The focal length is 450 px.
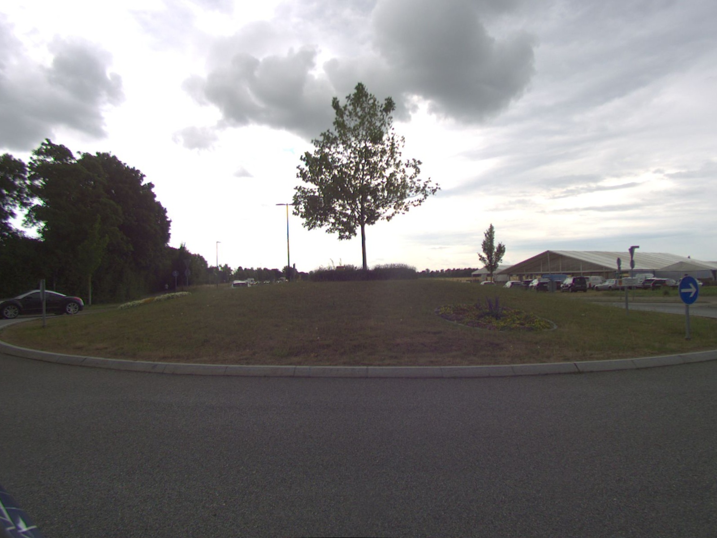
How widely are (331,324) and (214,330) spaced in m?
2.41

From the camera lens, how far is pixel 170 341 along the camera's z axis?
860 cm

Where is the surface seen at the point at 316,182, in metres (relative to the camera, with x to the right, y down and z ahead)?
(-1.74, -3.44, 18.29)

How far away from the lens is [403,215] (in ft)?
62.0

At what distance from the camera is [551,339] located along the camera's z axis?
339 inches

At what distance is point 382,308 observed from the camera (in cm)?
1097

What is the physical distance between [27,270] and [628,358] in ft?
120

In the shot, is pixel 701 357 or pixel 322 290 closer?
pixel 701 357

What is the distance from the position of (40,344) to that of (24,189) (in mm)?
41131

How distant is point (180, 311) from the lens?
11.7 metres

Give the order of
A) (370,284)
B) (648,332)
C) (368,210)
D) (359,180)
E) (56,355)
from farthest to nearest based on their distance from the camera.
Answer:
(359,180), (368,210), (370,284), (648,332), (56,355)

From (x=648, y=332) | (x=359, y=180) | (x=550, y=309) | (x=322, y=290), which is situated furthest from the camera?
(x=359, y=180)

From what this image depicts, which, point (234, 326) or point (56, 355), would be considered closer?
point (56, 355)

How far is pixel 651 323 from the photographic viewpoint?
1152 centimetres

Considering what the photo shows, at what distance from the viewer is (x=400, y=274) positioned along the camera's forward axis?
54.1ft

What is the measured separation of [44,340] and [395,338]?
7648 mm

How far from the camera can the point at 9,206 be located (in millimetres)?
37819

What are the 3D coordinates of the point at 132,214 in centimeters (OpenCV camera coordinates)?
(-2261, -530, 4406)

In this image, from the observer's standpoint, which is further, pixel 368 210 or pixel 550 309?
pixel 368 210

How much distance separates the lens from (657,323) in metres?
11.7

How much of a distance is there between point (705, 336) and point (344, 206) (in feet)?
37.1

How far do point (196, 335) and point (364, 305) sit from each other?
411 cm

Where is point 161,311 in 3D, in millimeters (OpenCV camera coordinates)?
(-5434, 1147, 12181)
